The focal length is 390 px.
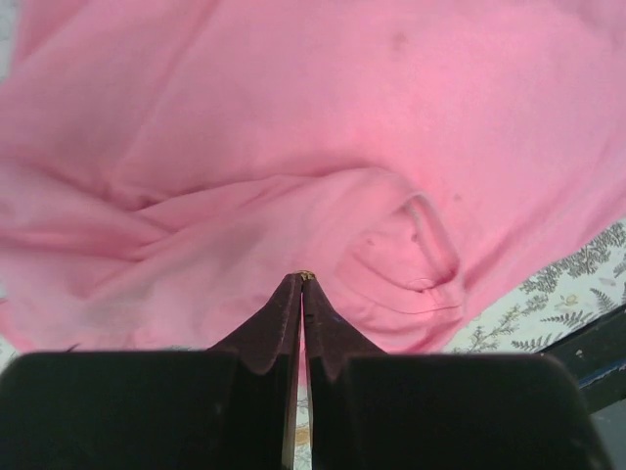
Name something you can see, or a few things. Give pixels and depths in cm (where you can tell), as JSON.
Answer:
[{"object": "brooch", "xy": [305, 275]}, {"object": "collar", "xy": [429, 259], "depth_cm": 25.7}]

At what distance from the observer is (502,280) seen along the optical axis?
10.77 inches

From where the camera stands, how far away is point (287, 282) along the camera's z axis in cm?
13.4

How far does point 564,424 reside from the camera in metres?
0.03

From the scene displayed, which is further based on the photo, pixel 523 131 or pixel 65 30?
pixel 523 131

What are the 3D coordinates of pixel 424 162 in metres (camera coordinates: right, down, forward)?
(0.070, -0.045, 0.225)

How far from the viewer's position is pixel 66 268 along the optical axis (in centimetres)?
20.4

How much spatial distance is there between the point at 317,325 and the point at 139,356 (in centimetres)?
6.4

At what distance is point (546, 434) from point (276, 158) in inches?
7.68

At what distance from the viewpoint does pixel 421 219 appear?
9.50 inches

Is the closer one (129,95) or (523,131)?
(129,95)

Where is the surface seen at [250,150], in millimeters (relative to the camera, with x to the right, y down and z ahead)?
(-29, -48, 208)

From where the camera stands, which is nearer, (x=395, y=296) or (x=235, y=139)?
(x=235, y=139)

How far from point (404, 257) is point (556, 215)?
103mm

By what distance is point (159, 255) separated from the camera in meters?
0.20

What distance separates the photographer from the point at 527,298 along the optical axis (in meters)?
0.29

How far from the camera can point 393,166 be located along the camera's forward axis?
22.4cm

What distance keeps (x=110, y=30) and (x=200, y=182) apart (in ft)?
0.26
